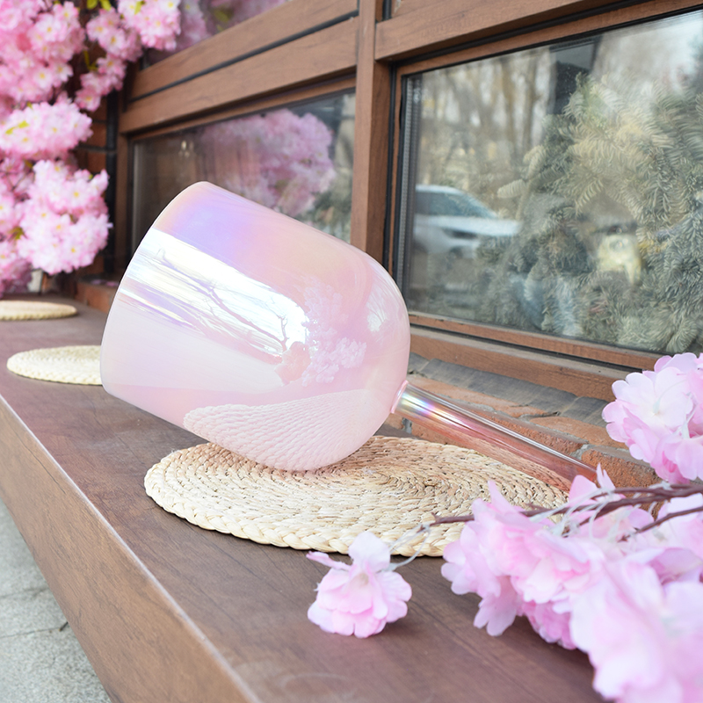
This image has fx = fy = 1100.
[request] What is the depth value of the crystal singing bowl at (272, 337)? (Unit: centimeters) Round it.
[reply] 75 centimeters
[request] What is the depth value of the round woven mat at (337, 493)? (Unit: centimeters) Round it.
[reply] 79 centimeters
[request] What is the depth value of the clear glass handle at (484, 431)? (Unit: centimeters) Round it.
[reply] 78 centimeters
[request] What is the depth value of the spot at pixel (568, 246)? (Unit: centimeters) Round it.
[reply] 105 centimeters
